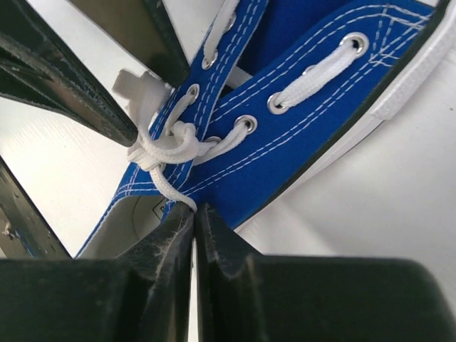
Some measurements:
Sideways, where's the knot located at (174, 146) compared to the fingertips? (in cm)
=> left 0.8
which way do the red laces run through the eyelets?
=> The laces aren't red, they're white.
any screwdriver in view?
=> no
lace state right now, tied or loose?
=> looped into a loose knot
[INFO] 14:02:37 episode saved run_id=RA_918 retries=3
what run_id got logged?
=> RA_918
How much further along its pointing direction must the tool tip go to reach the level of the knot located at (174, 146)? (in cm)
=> 0.6
